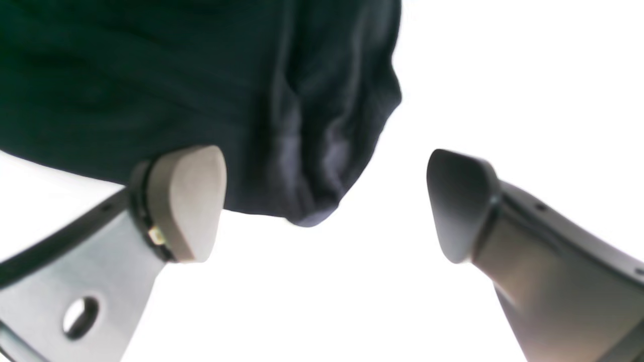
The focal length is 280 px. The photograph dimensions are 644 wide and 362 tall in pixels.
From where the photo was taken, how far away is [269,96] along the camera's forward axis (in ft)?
0.56

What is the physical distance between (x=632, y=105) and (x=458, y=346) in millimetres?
240

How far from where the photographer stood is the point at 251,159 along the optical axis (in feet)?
0.61

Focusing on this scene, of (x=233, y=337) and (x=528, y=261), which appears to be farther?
(x=233, y=337)

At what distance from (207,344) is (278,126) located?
7.23 inches

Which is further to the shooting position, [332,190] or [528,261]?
[332,190]

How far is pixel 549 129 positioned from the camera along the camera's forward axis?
216 mm

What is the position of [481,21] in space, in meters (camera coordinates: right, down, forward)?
(0.122, -0.122, 0.209)

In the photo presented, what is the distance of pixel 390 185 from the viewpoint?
0.706 feet

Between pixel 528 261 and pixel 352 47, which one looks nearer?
pixel 528 261

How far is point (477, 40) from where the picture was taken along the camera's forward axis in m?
0.21

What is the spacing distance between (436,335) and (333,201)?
0.14 meters

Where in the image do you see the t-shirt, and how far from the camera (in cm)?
(312,166), 20.1 cm

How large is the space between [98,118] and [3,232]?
4.74 inches

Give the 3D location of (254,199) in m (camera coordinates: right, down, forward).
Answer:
(-0.052, 0.014, 0.211)

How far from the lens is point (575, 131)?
8.51 inches

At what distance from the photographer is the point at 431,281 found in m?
0.22

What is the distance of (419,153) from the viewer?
214 millimetres
